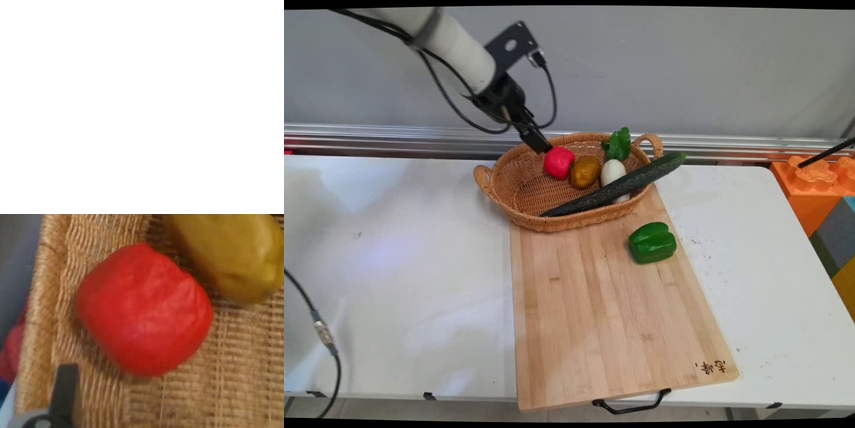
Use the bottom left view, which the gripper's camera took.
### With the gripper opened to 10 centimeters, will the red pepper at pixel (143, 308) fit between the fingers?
yes

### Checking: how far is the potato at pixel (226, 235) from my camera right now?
roughly 30.7 centimeters

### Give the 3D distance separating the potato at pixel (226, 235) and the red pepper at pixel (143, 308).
roughly 6.2 centimeters

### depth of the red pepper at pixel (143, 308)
roughly 29.5 centimeters

